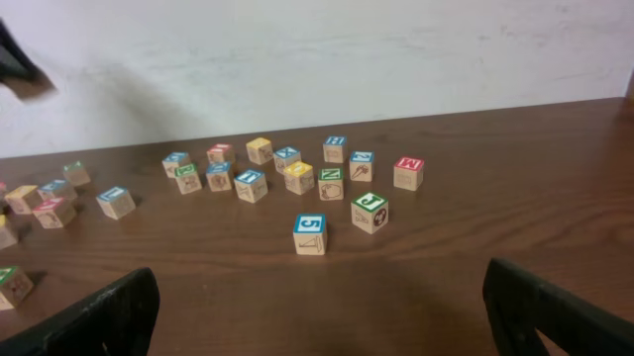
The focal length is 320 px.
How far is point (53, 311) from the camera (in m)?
0.30
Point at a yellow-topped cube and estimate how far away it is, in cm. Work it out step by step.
Location: (259, 147)
Opposite edges: (257, 139), (263, 163)
Apparent size = √((263 − 257)² + (163 − 139)²) = 25 px
Actual size ≈ 3.9 cm
Depth = focal length × actual size / apparent size = 320 × 3.9 / 25 = 49.9 cm
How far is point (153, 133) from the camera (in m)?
0.62
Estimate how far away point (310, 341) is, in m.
0.25
